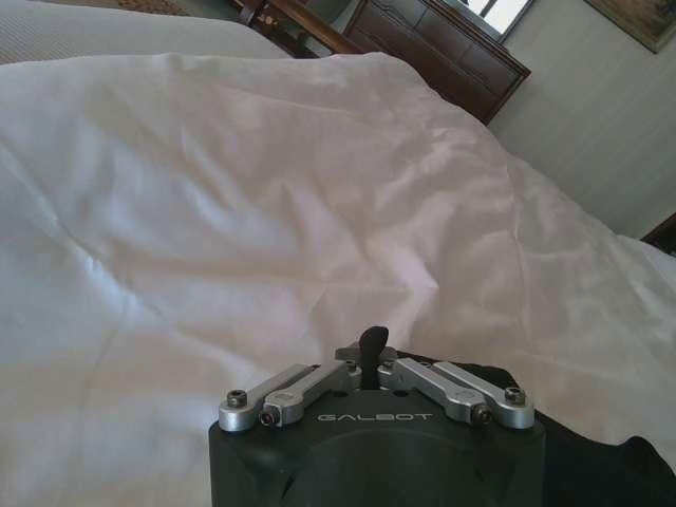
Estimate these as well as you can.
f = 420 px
By my estimate, pixel (653, 271) is four feet from the camera.
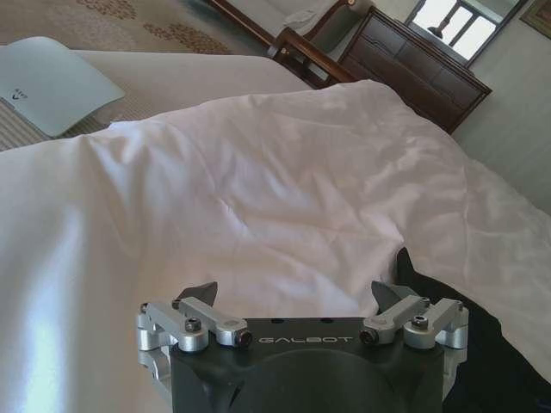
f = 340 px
By my estimate, pixel (499, 95) is nine feet from the camera.
